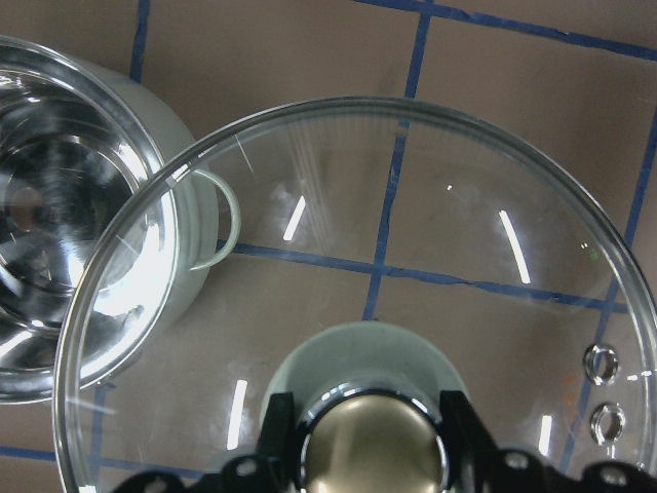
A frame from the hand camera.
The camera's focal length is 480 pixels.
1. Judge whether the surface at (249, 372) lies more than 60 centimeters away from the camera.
no
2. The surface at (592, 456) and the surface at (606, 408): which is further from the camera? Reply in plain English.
Between the surface at (592, 456) and the surface at (606, 408), the more distant from the lens is the surface at (592, 456).
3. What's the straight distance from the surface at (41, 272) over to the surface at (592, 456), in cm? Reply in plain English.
The distance separating the surface at (41, 272) and the surface at (592, 456) is roughly 49.7 centimeters.
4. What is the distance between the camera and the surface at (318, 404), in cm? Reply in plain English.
The surface at (318, 404) has a depth from the camera of 13.7 centimeters.
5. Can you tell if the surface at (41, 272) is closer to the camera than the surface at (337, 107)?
no
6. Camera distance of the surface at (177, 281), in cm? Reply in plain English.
The z-distance from the camera to the surface at (177, 281) is 32.2 centimeters.
